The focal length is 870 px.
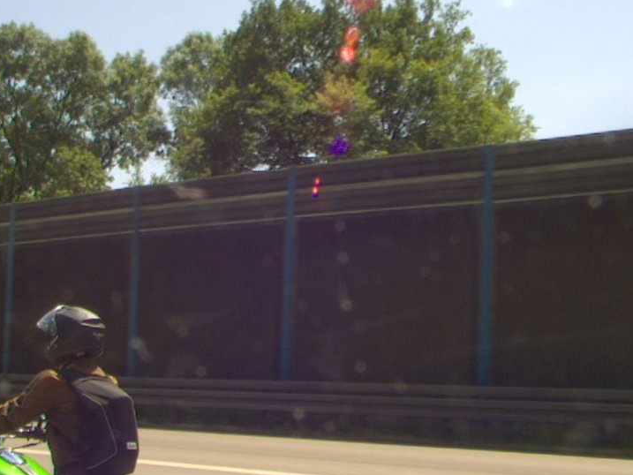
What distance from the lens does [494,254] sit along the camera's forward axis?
1545 cm

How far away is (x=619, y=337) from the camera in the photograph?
46.5ft

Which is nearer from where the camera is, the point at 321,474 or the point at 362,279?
the point at 321,474

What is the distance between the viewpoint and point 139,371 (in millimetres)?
4019

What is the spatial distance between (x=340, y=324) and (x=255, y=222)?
9.44 feet

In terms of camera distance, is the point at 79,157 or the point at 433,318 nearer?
the point at 433,318

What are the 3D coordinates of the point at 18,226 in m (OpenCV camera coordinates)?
(-7.44, -0.26, 21.33)

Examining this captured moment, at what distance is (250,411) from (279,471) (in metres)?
6.73

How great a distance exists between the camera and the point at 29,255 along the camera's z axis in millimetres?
20902

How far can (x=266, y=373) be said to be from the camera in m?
17.3

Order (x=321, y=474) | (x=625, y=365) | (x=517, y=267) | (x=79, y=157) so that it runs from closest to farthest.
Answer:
1. (x=321, y=474)
2. (x=625, y=365)
3. (x=517, y=267)
4. (x=79, y=157)

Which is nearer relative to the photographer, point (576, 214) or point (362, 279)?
point (576, 214)

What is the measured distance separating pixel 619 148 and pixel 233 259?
7655 millimetres

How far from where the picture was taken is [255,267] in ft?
58.1

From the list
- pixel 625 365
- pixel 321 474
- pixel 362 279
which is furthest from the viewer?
pixel 362 279

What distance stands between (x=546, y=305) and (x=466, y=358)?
1639 mm

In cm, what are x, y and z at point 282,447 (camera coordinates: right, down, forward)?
(-50, 306, 1289)

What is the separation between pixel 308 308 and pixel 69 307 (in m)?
6.45

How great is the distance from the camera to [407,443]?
44.6ft

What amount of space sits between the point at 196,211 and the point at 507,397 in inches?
318

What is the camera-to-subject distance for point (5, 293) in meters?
21.2

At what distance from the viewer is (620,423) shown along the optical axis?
1264 cm

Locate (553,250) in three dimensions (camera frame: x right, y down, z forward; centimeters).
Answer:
(396, 23, 1487)
